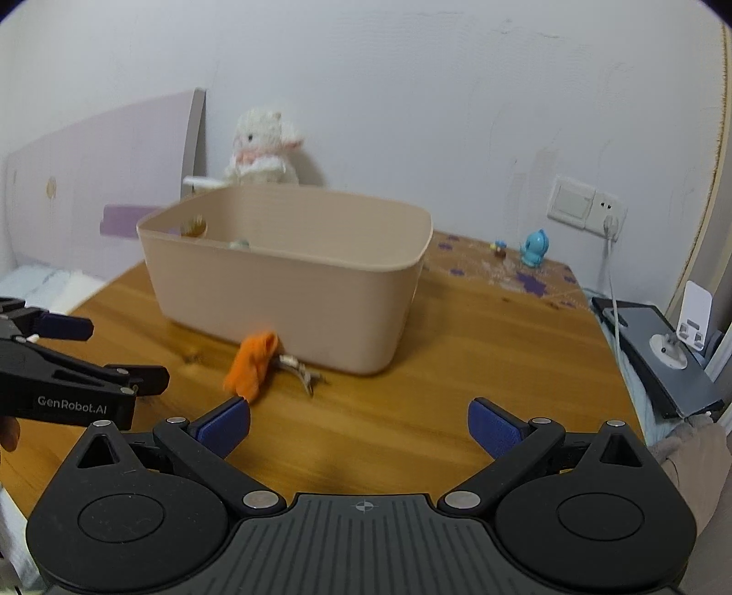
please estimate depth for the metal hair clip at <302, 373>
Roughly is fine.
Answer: Approximately 30 cm
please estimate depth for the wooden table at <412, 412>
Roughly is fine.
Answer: Approximately 29 cm
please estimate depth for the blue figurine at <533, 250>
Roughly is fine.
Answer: Approximately 58 cm
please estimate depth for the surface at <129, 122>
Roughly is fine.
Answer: Approximately 65 cm
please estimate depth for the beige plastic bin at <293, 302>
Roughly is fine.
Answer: Approximately 27 cm
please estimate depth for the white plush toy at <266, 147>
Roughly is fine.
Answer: Approximately 58 cm
